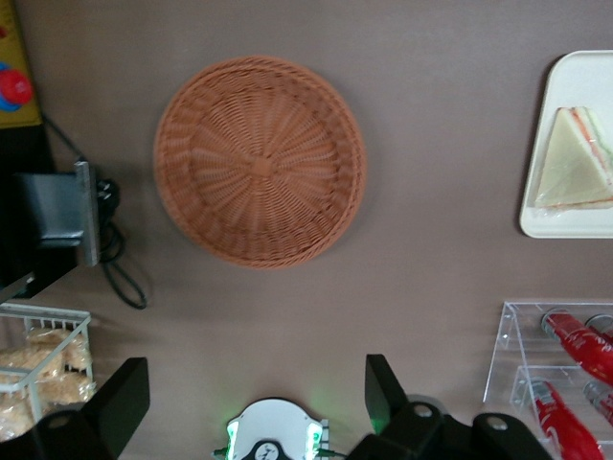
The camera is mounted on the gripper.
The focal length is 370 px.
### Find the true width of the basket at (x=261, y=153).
About 29.1 centimeters

